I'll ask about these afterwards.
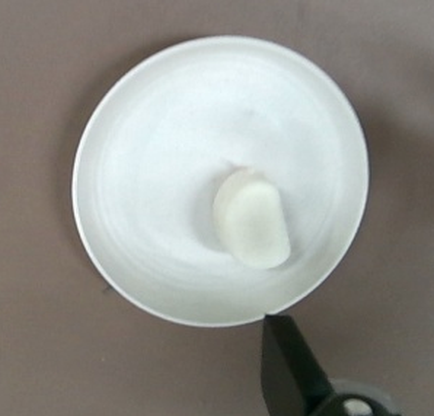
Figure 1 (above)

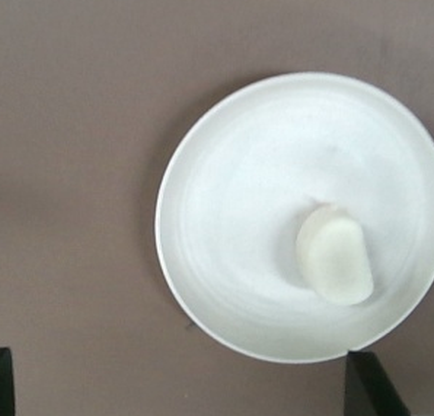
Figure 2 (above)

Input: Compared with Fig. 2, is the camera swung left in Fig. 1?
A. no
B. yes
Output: A.
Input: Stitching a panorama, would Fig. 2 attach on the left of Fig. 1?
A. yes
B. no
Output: A.
